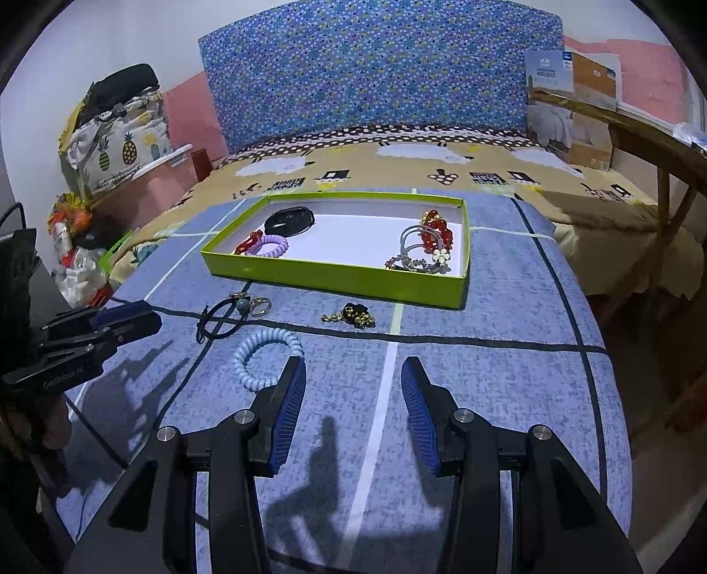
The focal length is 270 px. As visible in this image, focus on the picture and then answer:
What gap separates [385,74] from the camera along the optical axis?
96.7 centimetres

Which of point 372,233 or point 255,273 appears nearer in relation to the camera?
point 255,273

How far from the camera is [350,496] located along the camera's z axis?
0.117 m

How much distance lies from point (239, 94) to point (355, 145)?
0.787 m

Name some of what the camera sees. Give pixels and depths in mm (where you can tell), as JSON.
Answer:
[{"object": "green tray", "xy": [336, 276], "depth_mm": 226}, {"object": "light-blue coil tie", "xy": [265, 356]}]

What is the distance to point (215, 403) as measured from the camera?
6.59 inches

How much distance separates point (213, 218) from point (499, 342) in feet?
1.546

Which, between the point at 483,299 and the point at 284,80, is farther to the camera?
the point at 284,80

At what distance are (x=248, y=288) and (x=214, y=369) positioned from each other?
0.098 metres

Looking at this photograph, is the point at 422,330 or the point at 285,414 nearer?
the point at 285,414

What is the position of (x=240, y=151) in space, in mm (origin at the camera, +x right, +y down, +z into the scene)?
(-618, -805, 1264)

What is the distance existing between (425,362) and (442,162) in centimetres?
74.9

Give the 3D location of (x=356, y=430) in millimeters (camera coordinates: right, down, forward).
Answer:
(3, 80, 148)

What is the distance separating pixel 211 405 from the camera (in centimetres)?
16.7

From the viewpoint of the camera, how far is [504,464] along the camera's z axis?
0.060 m

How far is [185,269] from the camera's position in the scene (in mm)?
314

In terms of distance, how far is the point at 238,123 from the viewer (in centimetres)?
119.6

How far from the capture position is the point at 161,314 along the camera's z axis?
0.252 m
